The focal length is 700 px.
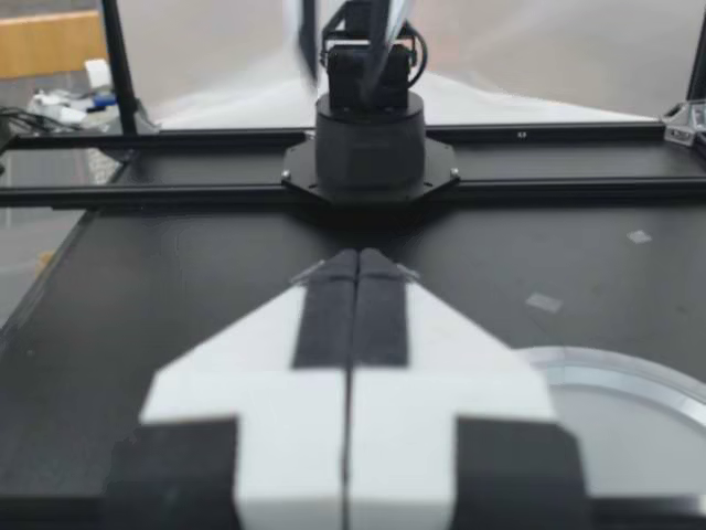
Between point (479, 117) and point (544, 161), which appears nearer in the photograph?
point (544, 161)

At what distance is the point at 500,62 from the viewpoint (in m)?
1.08

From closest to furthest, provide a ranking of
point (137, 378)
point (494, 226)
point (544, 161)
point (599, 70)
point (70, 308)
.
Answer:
point (137, 378), point (70, 308), point (494, 226), point (544, 161), point (599, 70)

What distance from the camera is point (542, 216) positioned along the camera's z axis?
2.485ft

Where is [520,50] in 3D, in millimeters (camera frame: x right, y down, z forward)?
(256, -338, 1054)

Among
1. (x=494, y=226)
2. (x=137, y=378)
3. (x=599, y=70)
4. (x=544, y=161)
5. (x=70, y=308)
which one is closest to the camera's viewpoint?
(x=137, y=378)

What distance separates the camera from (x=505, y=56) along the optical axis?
42.11 inches

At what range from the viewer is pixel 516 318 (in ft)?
1.97

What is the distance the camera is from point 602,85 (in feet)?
3.35

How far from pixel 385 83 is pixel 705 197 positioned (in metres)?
0.38

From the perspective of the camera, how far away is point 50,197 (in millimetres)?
788

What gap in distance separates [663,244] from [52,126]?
2.556 feet

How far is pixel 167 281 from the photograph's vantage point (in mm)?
661

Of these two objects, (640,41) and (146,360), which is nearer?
(146,360)

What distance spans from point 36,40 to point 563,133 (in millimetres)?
3185

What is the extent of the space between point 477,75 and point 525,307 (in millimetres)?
601

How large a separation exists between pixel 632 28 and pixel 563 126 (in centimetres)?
17.6

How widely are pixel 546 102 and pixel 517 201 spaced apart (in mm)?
349

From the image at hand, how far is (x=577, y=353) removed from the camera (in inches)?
21.24

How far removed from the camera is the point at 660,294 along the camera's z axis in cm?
62.7

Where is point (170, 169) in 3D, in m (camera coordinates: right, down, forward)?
(-0.226, -0.133, 0.885)

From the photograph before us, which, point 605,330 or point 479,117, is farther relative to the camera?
point 479,117

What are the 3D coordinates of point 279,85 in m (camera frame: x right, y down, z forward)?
(-0.102, -0.275, 1.018)
